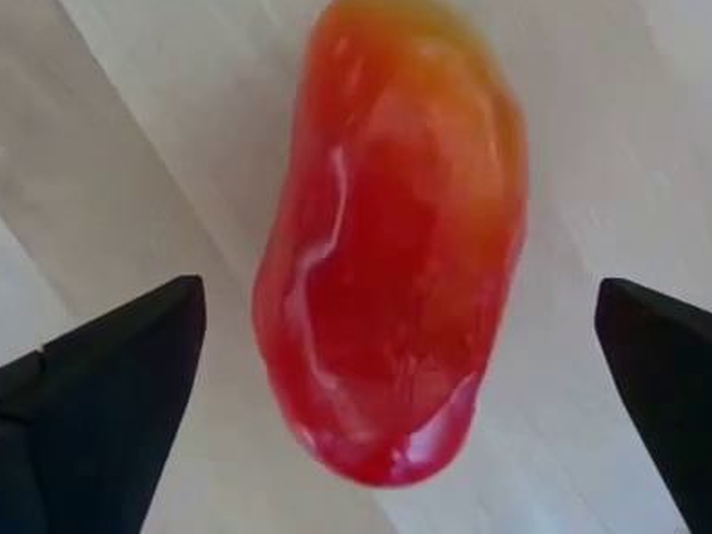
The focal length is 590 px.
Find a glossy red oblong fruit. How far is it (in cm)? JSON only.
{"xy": [396, 237], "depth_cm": 12.2}
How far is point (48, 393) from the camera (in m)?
0.06
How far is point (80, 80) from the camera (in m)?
0.16
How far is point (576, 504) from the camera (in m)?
0.20
